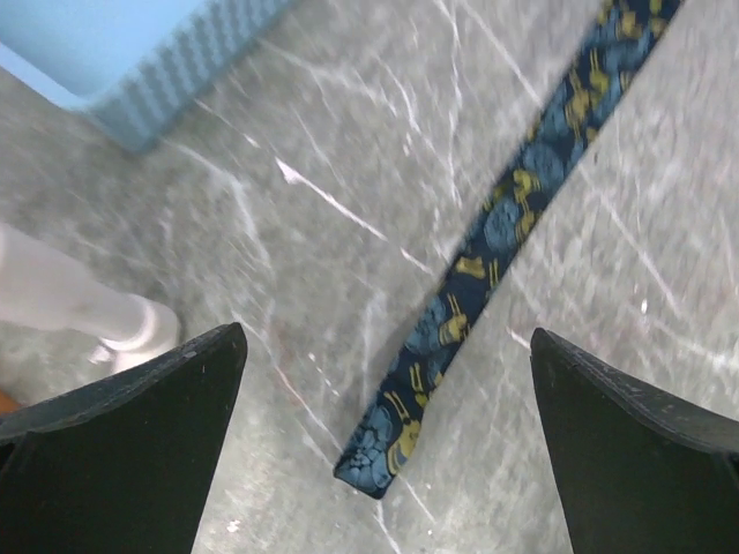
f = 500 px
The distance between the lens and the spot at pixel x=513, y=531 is 34.0 cm.
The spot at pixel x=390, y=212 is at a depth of 37.9 cm.
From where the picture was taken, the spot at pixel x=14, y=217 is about 35.2 cm away.
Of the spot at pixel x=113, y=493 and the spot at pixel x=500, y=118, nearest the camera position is the spot at pixel x=113, y=493.
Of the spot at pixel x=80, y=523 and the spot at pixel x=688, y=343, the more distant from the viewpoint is the spot at pixel x=688, y=343.
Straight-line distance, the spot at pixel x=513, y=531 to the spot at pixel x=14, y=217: 40.4 cm.
